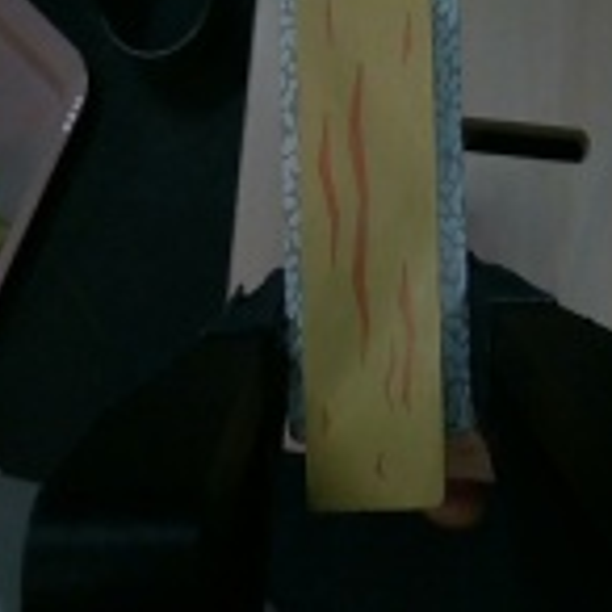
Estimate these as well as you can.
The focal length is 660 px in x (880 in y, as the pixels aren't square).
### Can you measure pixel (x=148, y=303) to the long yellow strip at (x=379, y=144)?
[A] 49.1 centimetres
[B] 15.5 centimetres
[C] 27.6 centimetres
[C]

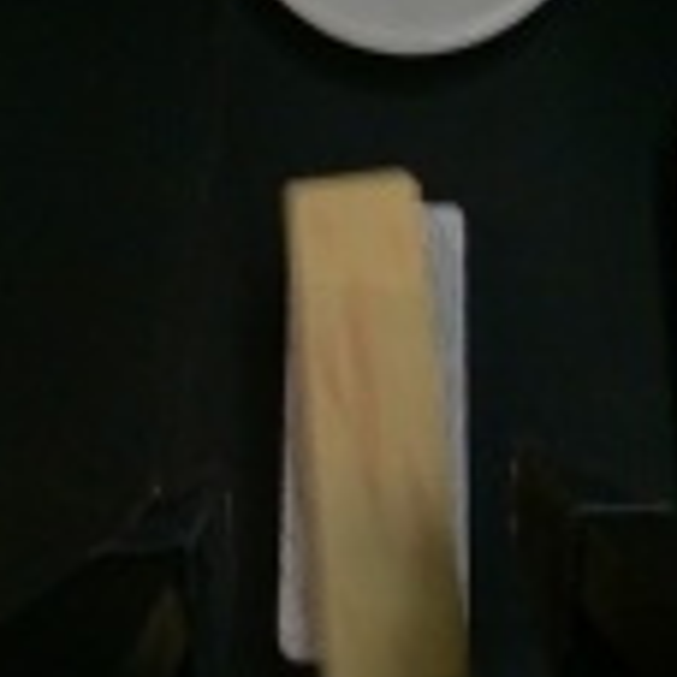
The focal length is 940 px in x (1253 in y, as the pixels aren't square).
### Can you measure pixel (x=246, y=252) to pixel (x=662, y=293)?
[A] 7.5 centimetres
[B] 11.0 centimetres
[B]

